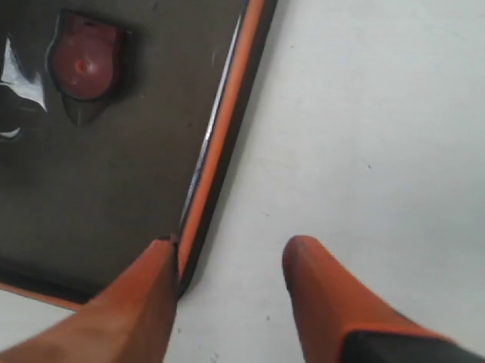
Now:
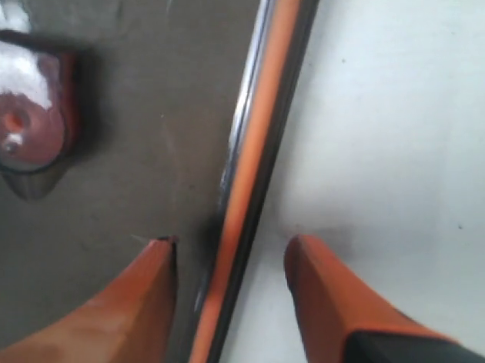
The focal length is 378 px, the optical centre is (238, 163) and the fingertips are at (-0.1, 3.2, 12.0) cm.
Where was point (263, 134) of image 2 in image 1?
[238, 85]
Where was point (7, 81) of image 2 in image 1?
[81, 40]
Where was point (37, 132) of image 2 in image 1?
[94, 74]
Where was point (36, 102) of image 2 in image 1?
[97, 55]
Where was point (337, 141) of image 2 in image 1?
[288, 98]
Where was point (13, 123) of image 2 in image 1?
[79, 67]
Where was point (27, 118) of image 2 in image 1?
[89, 65]
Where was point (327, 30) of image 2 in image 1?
[283, 24]
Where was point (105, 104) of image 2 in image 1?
[140, 62]
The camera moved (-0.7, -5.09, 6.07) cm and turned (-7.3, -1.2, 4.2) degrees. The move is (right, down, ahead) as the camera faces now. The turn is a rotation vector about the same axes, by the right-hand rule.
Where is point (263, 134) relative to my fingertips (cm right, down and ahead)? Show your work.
Match in image 1: (238, 85)
Lens distortion: small
Corrected for the turn = (238, 85) rotated by (7.3, 1.2, -4.2) degrees = (238, 33)
Parallax in y = 33 − 134 = -101 px
Pixels from centre = 33 − 163 = -130 px
Depth = (focal length × move down − pixels from centre × move ahead) / parallax = (378 × (-5.09) − (-130) × 6.07) / (-101) = (-1924.02 − (-789.1)) / (-101) = -1134.92 / (-101) = 11.2 cm
Right of the camera = (x − centre x) × depth / focal length = (263 − 238) × 11.2 / 378 = 0.7 cm
Down from the camera = (y − centre y) × depth / focal length = (134 − 163) × 11.2 / 378 = -0.9 cm
Offset = (right, down, depth) − fingertips = (0.7, -0.9, 11.2) − (-0.1, 3.2, 12.0) = (0.8, -4.1, -0.8) cm
Between the fingers? no
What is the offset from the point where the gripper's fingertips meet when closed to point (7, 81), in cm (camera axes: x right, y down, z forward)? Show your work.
Match in image 1: (81, 40)
Lens distortion: small
Corrected for the turn = (81, 40) rotated by (7.3, 1.2, -4.2) degrees = (72, -2)
Parallax in y = -2 − 81 = -83 px
Pixels from centre = -2 − 163 = -165 px
Depth = (focal length × move down − pixels from centre × move ahead) / parallax = (378 × (-5.09) − (-165) × 6.07) / (-83) = (-1924.02 − (-1001.55)) / (-83) = -922.47 / (-83) = 11.1 cm
Right of the camera = (x − centre x) × depth / focal length = (7 − 238) × 11.1 / 378 = -6.8 cm
Down from the camera = (y − centre y) × depth / focal length = (81 − 163) × 11.1 / 378 = -2.4 cm
Offset = (right, down, depth) − fingertips = (-6.8, -2.4, 11.1) − (-0.1, 3.2, 12.0) = (-6.7, -5.6, -0.9) cm
Between the fingers? no
